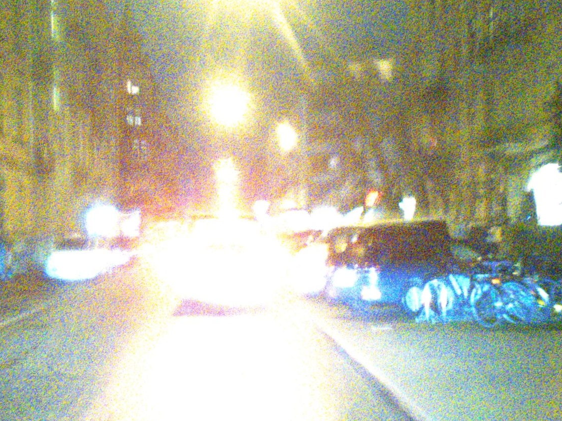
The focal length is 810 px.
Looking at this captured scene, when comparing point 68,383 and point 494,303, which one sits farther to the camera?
point 494,303

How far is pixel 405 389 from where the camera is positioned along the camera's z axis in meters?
8.25

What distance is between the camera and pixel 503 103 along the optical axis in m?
35.1

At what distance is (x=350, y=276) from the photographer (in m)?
15.2

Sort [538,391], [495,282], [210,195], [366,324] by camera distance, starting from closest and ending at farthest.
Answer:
[538,391] → [495,282] → [366,324] → [210,195]

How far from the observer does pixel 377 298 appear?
1467 cm

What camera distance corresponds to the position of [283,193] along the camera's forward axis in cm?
5101

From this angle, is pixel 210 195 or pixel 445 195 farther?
pixel 210 195

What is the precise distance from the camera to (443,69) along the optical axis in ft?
148

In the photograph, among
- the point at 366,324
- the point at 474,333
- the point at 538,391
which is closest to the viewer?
the point at 538,391

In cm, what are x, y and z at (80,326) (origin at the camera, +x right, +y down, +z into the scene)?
(-340, 187, 1356)

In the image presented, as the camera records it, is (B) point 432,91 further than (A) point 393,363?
Yes

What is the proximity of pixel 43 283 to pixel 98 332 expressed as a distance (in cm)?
1267

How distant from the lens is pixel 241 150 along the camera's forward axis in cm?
5089

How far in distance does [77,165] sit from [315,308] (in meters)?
29.7

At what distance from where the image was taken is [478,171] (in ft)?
127

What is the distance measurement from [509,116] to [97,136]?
26.6m

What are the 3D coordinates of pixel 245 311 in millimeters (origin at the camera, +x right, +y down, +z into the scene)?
(-693, 1897, 15863)

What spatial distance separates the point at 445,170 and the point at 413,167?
194 inches

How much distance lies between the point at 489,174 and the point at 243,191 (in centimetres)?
1792

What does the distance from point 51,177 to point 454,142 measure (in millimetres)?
20466

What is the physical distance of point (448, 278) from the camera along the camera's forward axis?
13.7m

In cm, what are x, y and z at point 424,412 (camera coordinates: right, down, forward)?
(130, 175, 738)
